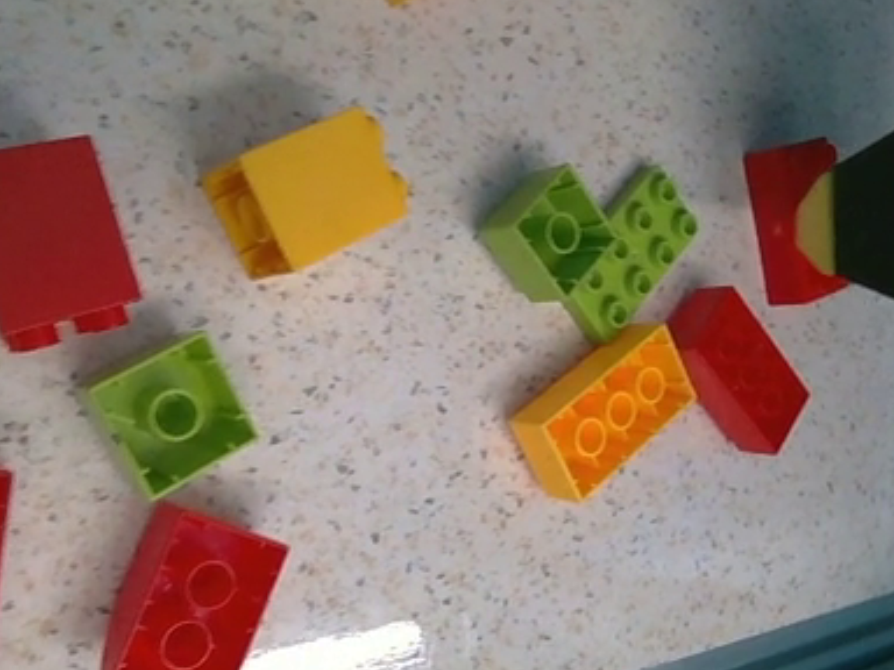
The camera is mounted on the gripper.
Input: In a per-half count of items, which half's total, left or right, does the yellow lego located at (618, 398) add to?
1. right
2. left
Output: 1. right
Input: If a gradient fades the image to black at its top edge, which of the small green lego located at (545, 236) or the yellow lego located at (618, 398) would be dimmed more?
1. the small green lego
2. the yellow lego
Output: 1. the small green lego
